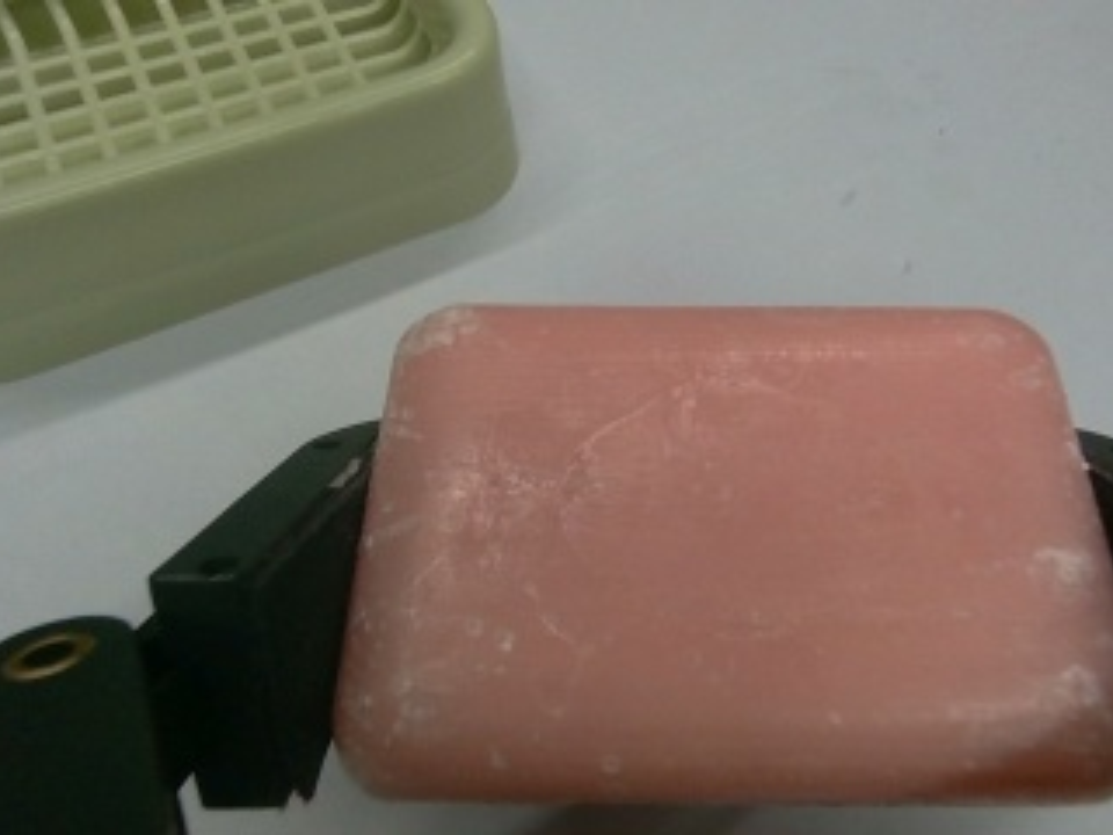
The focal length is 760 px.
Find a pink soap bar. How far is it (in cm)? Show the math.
Pixel: (735, 582)
Edges: (364, 553), (1108, 558)
Size in pixels = sqrt((1108 - 364)^2 + (558 - 553)^2) = 744 px
Real size: about 7.1 cm
Distance from the camera = focal length * real size / size in pixels = 760 * 7.1 / 744 = 7.3 cm
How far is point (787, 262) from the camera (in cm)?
16.3
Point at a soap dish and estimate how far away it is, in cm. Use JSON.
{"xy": [168, 151], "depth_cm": 12.2}
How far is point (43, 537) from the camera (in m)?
0.124
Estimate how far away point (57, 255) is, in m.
0.123
